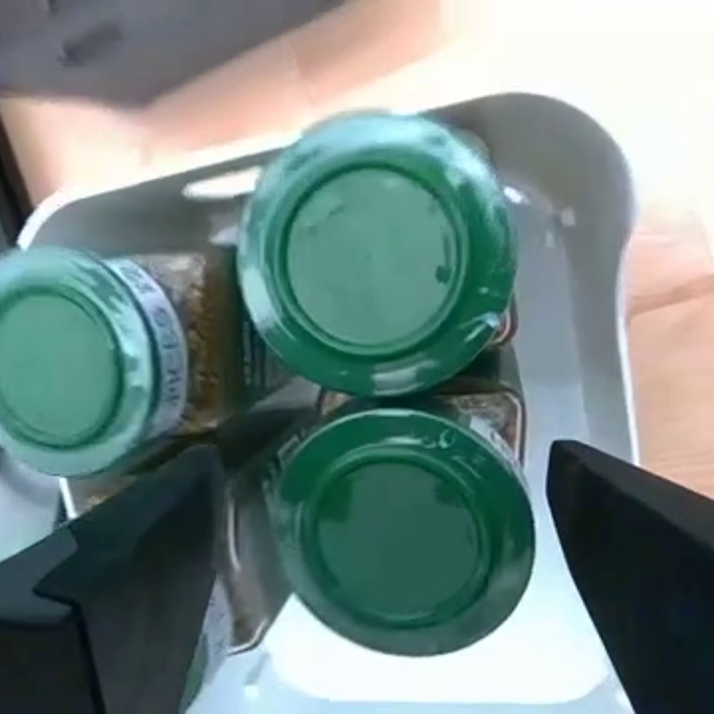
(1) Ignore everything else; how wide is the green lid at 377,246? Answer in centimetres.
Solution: Something like 4.2 centimetres.
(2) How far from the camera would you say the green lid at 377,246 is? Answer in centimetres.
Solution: Estimated at 9.7 centimetres.
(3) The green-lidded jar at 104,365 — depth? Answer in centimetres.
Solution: Its depth is about 11.4 centimetres.
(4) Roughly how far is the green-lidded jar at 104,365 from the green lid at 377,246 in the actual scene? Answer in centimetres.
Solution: Looks like 5.3 centimetres.
